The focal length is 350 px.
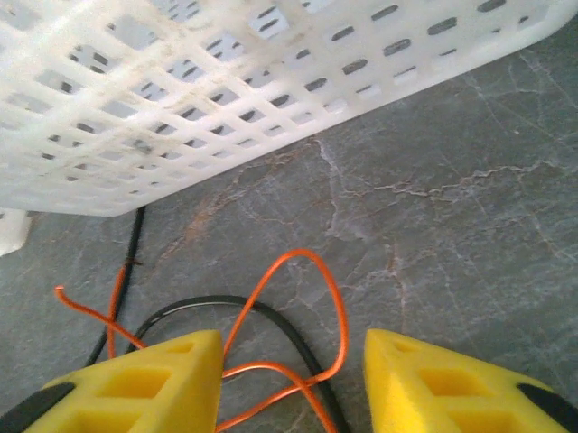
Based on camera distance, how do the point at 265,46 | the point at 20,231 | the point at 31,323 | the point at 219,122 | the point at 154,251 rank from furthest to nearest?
the point at 20,231 > the point at 31,323 > the point at 154,251 > the point at 219,122 > the point at 265,46

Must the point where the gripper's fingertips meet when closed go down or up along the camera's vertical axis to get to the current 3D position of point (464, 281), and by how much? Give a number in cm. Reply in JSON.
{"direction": "up", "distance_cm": 1.7}

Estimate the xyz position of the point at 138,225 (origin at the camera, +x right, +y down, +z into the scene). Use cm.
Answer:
(-7.3, 0.6, 16.7)

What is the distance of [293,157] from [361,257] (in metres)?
0.050

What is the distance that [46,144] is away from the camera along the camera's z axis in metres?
0.089

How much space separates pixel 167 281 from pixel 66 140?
0.074 meters

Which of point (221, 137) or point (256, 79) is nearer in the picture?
point (256, 79)

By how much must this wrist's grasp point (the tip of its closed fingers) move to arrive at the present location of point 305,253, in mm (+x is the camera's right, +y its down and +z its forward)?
(4, -23, 16)

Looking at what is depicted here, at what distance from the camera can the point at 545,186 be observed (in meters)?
0.092

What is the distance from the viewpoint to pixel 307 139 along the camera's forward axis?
0.137m

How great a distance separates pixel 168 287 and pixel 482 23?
13.8cm

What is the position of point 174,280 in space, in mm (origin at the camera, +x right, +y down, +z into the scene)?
(-48, 28, 145)

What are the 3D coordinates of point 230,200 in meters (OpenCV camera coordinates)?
(-0.025, -0.005, 0.145)

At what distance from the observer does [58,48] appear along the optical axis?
60mm

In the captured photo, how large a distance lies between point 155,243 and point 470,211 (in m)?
0.127

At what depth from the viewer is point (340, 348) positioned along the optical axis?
0.329 ft

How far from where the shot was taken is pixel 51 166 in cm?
10.1

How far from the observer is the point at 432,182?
0.352 ft

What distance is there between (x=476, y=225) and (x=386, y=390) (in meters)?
0.052

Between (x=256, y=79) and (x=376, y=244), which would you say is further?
(x=376, y=244)

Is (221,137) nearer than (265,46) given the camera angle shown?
No

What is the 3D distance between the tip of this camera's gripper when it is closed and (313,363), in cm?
1.3

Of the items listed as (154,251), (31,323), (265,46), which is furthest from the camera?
(31,323)

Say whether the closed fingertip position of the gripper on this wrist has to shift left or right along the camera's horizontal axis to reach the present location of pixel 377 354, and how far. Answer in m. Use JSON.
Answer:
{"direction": "right", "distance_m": 0.019}

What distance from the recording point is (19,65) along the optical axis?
2.44 inches

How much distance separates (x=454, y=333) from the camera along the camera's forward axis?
0.091 metres

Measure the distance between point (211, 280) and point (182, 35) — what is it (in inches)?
3.63
